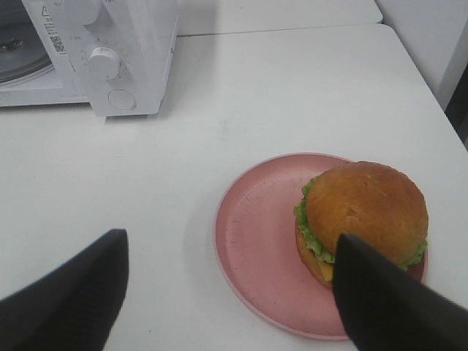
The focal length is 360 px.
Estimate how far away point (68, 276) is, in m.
0.083
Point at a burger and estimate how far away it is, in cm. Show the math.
Position in the image: (365, 205)
Opposite edges: (296, 234), (425, 206)
Span in the image = sqrt((425 - 296)**2 + (234 - 206)**2) = 132 px
True span ~ 10.5 cm
Depth = focal length * true span / span in the image = 360 * 10.5 / 132 = 28.6 cm
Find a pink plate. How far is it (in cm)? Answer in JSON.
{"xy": [256, 227], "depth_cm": 37.9}
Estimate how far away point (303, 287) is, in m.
0.334
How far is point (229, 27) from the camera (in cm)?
69.1
